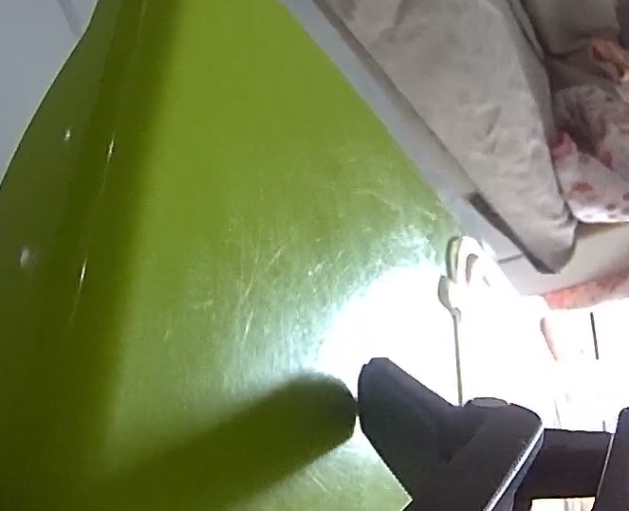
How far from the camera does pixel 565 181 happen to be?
61.63 inches

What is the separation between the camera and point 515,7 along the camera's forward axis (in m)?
1.611

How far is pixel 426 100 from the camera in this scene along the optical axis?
49.98 inches

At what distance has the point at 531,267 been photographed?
69.58 inches

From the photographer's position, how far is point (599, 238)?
167.5 cm

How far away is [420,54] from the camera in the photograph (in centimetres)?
118.0
